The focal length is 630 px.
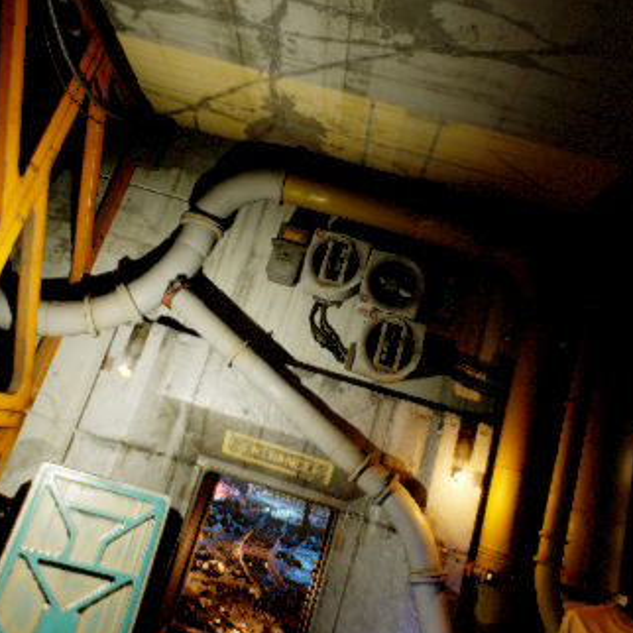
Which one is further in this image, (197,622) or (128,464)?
(197,622)

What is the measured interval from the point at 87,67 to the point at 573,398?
701cm

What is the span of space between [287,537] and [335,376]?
16.1m

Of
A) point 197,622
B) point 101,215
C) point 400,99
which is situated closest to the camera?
point 400,99

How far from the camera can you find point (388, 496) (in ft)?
25.8

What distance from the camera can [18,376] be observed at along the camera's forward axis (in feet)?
27.2

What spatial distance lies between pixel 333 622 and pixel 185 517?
7.56 ft

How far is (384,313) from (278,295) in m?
1.63

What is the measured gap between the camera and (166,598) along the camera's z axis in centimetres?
892

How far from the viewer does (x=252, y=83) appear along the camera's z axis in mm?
7809

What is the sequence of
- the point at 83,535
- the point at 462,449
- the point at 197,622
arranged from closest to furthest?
the point at 83,535
the point at 462,449
the point at 197,622

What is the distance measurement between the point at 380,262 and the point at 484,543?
145 inches

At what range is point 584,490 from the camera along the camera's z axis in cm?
772

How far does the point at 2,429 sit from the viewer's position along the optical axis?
330 inches

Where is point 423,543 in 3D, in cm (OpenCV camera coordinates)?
(125, 259, 770)

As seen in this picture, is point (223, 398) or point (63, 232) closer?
point (223, 398)

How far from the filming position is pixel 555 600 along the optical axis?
7.04 metres

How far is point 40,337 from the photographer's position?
29.4 ft

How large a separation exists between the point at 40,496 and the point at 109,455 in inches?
36.8

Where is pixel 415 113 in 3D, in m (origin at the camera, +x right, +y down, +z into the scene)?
(1.20, -2.49, 7.39)

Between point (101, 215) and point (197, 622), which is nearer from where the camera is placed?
point (101, 215)

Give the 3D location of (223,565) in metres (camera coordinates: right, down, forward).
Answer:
(-2.11, 5.50, 14.96)

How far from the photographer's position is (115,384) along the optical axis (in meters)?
8.41
